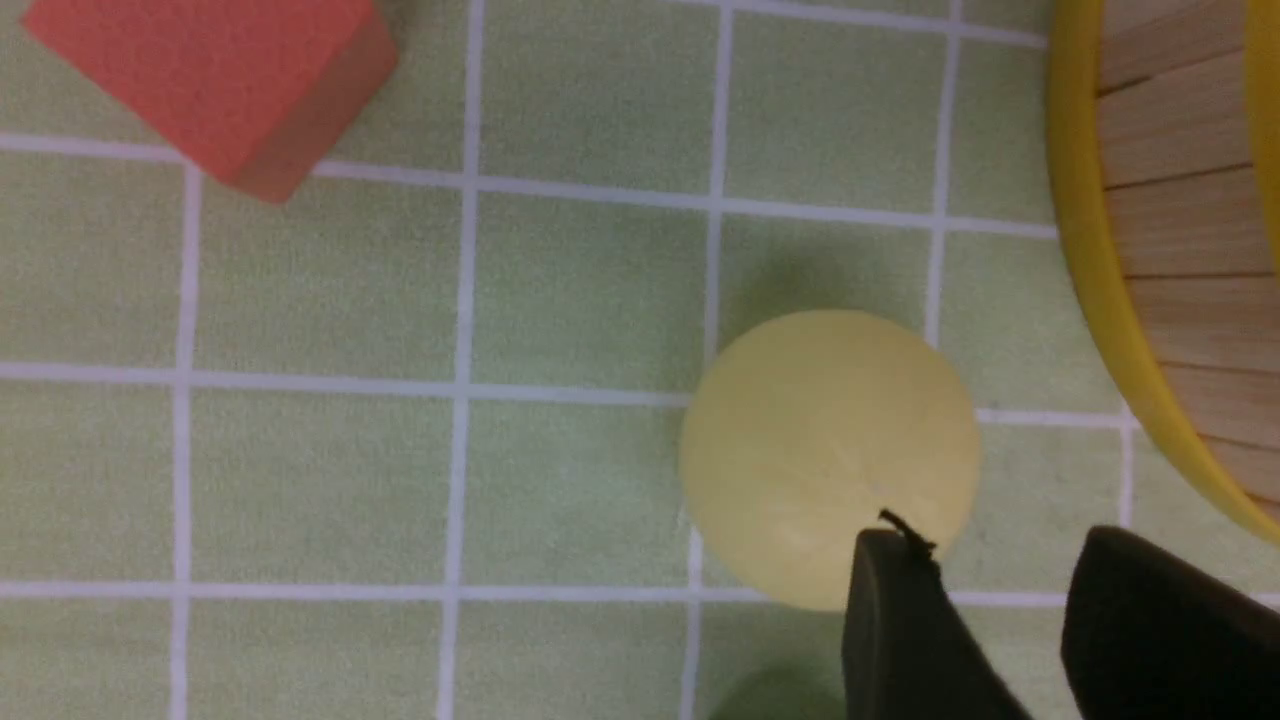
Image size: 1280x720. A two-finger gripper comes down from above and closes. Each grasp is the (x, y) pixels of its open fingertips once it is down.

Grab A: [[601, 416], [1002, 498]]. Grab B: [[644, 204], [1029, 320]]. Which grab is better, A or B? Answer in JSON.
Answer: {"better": "A", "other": "slips"}

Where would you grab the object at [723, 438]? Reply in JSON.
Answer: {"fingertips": [[745, 639], [862, 258]]}

